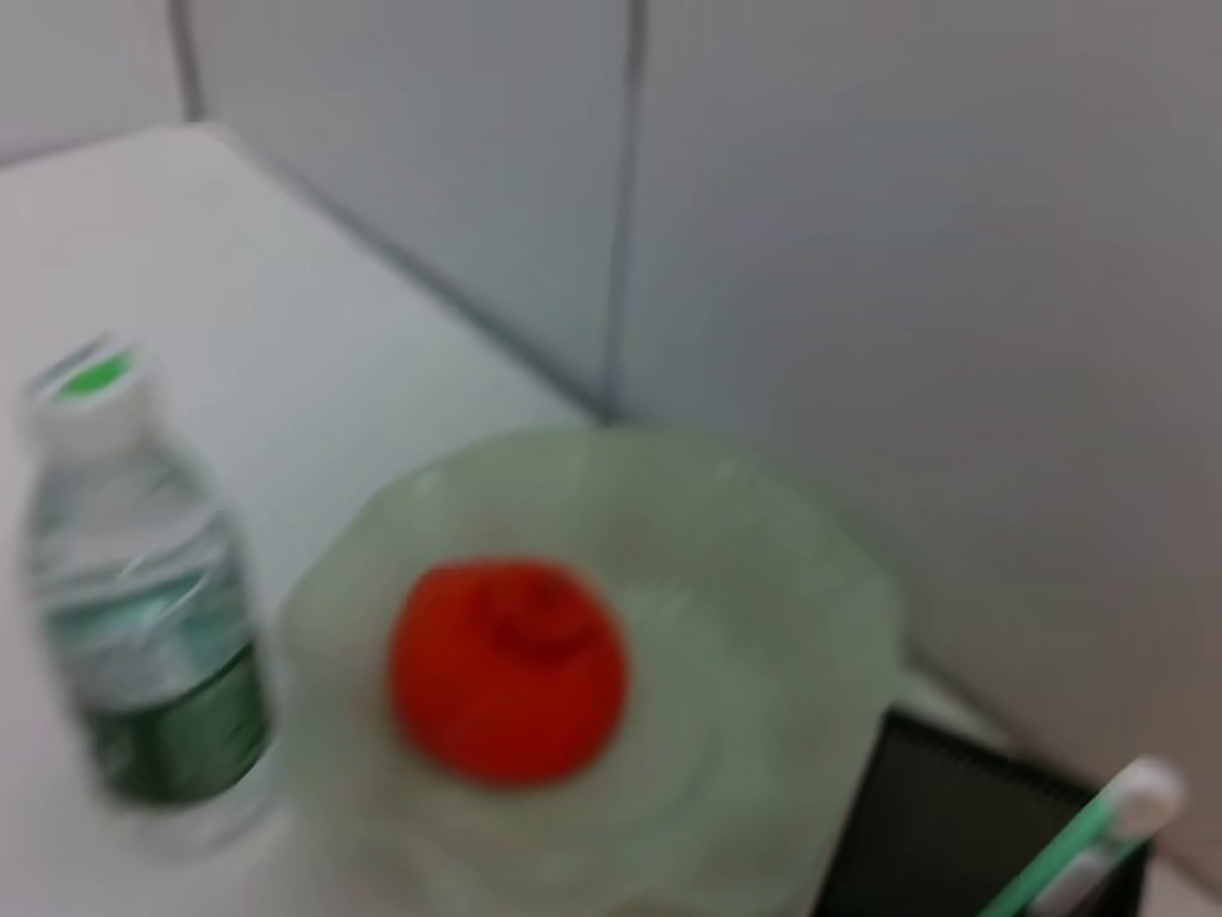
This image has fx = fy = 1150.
the orange width (real): 0.08 m
depth to the orange: 0.39 m
the plate compared to the bottle, nearer: the bottle
